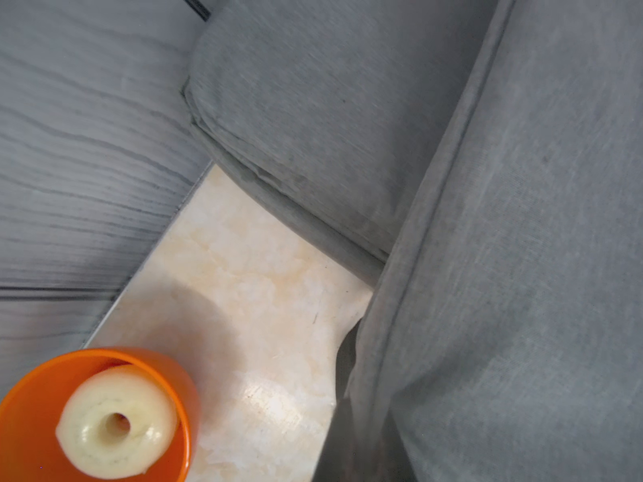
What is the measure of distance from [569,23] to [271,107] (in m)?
0.129

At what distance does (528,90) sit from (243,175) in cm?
14.2

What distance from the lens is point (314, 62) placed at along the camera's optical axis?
14.8 centimetres

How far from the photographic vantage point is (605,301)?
0.084 meters

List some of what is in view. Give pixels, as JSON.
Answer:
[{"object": "cream ring", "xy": [113, 421]}]

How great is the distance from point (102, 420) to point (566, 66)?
295 millimetres

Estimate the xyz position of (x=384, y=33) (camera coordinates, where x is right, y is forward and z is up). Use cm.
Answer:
(3.5, 14.7, 10.6)

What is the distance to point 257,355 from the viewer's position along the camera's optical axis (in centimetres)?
22.4

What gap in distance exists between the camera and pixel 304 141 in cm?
14.5

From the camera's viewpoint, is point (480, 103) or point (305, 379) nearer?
point (480, 103)

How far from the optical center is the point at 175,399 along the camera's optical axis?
0.176 metres

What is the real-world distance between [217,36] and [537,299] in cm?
18.3

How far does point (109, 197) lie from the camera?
0.671 ft

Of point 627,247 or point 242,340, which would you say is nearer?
point 627,247

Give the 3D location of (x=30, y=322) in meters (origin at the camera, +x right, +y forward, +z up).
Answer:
(-0.194, 0.203, -0.052)

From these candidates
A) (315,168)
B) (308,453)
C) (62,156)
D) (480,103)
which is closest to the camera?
(480,103)

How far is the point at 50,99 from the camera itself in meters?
0.145

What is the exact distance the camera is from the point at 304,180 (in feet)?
0.485
